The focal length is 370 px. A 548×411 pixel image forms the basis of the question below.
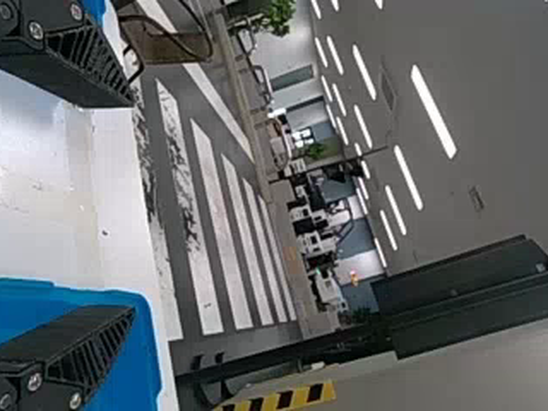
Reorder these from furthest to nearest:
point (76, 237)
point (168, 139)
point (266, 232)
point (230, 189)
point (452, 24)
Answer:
point (266, 232) > point (230, 189) > point (452, 24) > point (168, 139) > point (76, 237)

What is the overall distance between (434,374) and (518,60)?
90.05 inches

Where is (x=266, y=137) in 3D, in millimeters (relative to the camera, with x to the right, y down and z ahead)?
(-159, -1339, 7361)

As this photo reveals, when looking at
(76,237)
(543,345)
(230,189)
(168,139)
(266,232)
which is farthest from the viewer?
(266,232)

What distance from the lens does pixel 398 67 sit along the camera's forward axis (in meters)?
5.33

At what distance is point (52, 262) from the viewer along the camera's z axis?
447 mm

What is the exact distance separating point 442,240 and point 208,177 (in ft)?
13.43

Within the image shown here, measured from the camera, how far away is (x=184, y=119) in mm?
3764

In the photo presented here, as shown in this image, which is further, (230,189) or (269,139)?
(269,139)

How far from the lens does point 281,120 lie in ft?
23.96

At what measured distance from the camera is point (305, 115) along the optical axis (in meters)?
7.24

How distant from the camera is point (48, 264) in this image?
0.44 metres

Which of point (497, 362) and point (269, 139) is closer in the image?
point (497, 362)

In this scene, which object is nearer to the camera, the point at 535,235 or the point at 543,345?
the point at 543,345

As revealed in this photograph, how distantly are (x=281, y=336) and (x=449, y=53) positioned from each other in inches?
151.83

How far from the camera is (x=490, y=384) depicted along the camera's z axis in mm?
2036

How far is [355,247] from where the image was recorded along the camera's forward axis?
8.41 m

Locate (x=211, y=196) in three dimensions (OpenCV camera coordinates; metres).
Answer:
(-0.643, -0.096, 3.802)

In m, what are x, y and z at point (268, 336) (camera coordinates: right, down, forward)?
(-0.073, 1.518, 4.301)

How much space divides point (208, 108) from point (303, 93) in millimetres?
2813

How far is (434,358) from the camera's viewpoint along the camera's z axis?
2.15m

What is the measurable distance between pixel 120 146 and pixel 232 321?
2.80 meters

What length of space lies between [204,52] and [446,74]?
2938 mm
